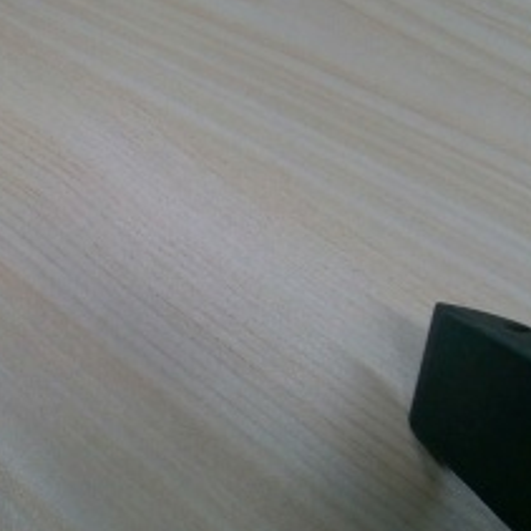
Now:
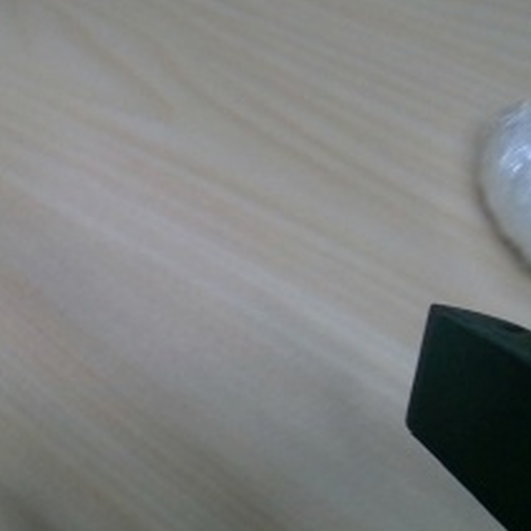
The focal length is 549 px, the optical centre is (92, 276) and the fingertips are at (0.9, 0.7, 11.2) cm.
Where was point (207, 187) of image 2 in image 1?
[306, 72]
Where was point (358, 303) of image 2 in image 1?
[496, 204]
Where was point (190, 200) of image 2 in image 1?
[285, 84]
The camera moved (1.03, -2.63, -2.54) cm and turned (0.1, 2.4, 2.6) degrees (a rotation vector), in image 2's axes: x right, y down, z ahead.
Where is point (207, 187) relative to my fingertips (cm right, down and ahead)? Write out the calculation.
Same point in image 1: (306, 72)
Lens distortion: small
Without the rotation = (306, 72) rotated by (-0.1, -2.4, -2.6) degrees = (271, 67)
Parallax in y = 67 − 187 = -120 px
Pixels from centre = 67 − 276 = -209 px
Depth = (focal length × move down − pixels from centre × move ahead) / parallax = (549 × (-2.63) − (-209) × (-2.54)) / (-120) = (-1443.87 − 530.86) / (-120) = -1974.73 / (-120) = 16.5 cm
Right of the camera = (x − centre x) × depth / focal length = (207 − 92) × 16.5 / 549 = 3.5 cm
Down from the camera = (y − centre y) × depth / focal length = (187 − 276) × 16.5 / 549 = -2.7 cm
Offset = (right, down, depth) − fingertips = (3.5, -2.7, 16.5) − (0.9, 0.7, 11.2) = (2.6, -3.4, 5.3) cm
Would the fingertips close on that exact spot? no
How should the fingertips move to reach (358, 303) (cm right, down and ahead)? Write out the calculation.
Same point in image 1: (496, 204)
Lens distortion: small
Without the rotation = (496, 204) rotated by (-0.1, -2.4, -2.6) degrees = (458, 190)
Parallax in y = 190 − 303 = -113 px
Pixels from centre = 190 − 276 = -86 px
Depth = (focal length × move down − pixels from centre × move ahead) / parallax = (549 × (-2.63) − (-86) × (-2.54)) / (-113) = (-1443.87 − 218.44) / (-113) = -1662.31 / (-113) = 14.7 cm
Right of the camera = (x − centre x) × depth / focal length = (358 − 92) × 14.7 / 549 = 7.1 cm
Down from the camera = (y − centre y) × depth / focal length = (303 − 276) × 14.7 / 549 = 0.7 cm
Offset = (right, down, depth) − fingertips = (7.1, 0.7, 14.7) − (0.9, 0.7, 11.2) = (6.2, 0.0, 3.5) cm
Would the fingertips close on that exact spot? no
